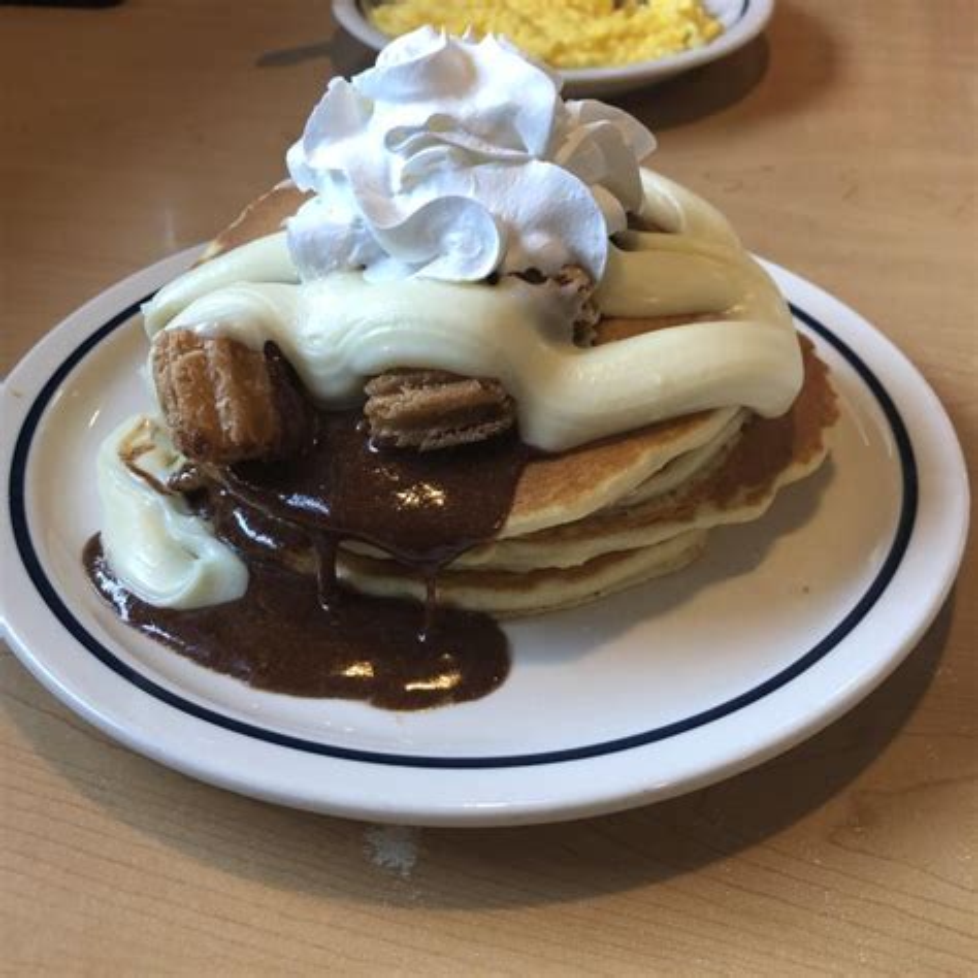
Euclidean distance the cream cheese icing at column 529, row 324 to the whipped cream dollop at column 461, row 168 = 4 centimetres
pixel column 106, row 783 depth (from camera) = 34 centimetres
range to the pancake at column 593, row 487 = 34 centimetres
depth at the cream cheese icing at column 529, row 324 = 34 centimetres
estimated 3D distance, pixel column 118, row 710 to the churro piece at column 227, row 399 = 6 centimetres
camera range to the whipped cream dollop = 36 centimetres
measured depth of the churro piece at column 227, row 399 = 34 centimetres
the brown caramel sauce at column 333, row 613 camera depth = 36 centimetres
